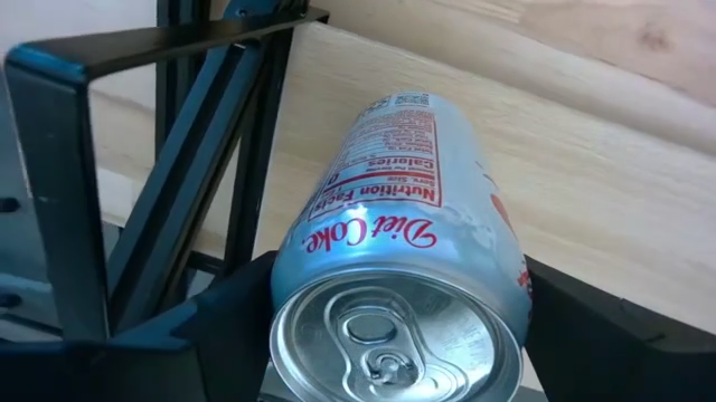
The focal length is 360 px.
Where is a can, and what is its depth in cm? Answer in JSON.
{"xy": [401, 288], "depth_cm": 8.1}
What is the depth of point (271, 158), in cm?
20.2
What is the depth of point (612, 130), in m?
0.173
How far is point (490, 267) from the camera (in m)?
0.080
